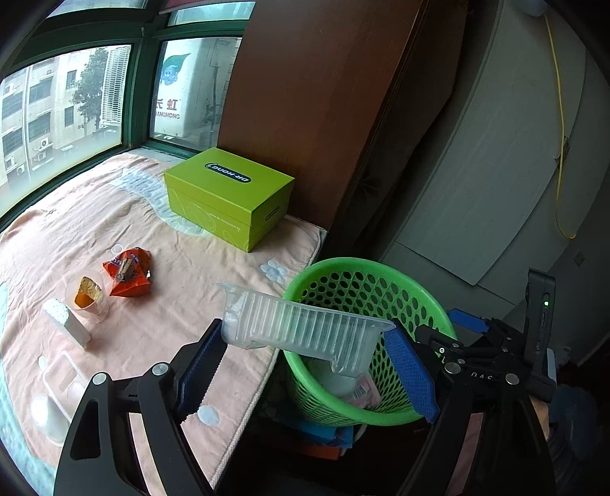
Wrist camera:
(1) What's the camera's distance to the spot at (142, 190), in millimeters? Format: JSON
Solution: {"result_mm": 438}
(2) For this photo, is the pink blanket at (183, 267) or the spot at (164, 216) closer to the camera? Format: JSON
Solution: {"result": "pink blanket at (183, 267)"}
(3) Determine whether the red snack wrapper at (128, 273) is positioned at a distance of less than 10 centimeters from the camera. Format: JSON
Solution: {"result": false}
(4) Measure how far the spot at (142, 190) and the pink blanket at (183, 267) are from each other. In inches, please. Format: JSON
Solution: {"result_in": 11.3}
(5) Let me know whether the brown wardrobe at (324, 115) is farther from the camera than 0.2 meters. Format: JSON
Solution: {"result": true}
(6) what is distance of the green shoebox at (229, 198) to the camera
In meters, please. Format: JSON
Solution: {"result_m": 0.333}
